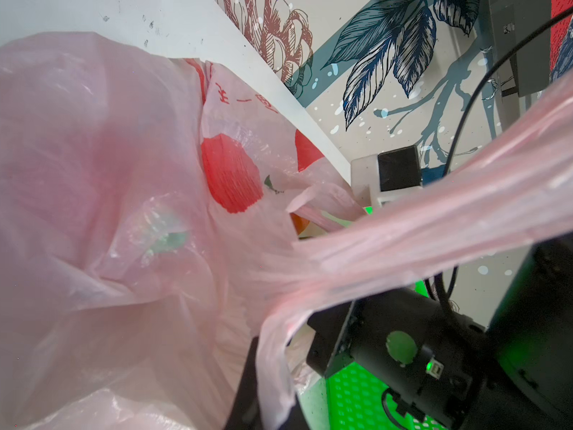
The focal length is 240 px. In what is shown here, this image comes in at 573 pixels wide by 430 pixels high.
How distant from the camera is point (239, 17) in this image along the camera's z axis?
47.2cm

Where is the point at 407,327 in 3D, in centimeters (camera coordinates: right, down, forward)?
(6.8, 6.0, 14.6)

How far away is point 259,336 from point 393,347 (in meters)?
0.094

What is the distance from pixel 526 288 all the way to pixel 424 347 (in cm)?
6.6

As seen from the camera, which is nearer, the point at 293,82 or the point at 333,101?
the point at 293,82

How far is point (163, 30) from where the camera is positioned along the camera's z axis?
0.947 ft

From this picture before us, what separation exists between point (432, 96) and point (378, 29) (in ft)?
0.776

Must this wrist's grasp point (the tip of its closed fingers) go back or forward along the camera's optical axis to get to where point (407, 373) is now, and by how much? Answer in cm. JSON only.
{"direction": "forward", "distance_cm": 4.6}

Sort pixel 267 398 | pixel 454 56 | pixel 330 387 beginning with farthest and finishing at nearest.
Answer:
pixel 454 56
pixel 330 387
pixel 267 398

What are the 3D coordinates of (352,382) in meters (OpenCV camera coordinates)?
(0.073, 0.176, 0.284)

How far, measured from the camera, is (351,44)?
1.772 feet

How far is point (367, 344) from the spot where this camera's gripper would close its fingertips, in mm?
86

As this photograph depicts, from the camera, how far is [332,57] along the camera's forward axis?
55.5 centimetres

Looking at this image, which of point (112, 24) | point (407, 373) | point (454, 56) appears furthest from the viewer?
point (454, 56)

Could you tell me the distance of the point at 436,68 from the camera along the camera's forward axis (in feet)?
1.965

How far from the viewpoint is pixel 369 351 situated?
153mm

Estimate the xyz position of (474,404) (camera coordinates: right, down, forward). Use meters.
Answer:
(0.087, 0.082, 0.124)

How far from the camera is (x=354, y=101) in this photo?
0.647 m

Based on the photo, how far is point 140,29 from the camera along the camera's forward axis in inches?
10.15

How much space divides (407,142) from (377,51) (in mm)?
302

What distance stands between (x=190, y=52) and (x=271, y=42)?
0.850 feet

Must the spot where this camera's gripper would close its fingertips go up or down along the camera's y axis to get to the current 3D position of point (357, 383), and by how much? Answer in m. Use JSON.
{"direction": "down", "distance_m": 0.125}

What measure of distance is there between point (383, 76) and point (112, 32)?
1.882 ft

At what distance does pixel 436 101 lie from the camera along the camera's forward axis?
0.667m

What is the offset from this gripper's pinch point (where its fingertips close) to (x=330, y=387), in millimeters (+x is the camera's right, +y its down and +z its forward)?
(61, 146, 208)

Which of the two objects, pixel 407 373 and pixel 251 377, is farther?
pixel 407 373
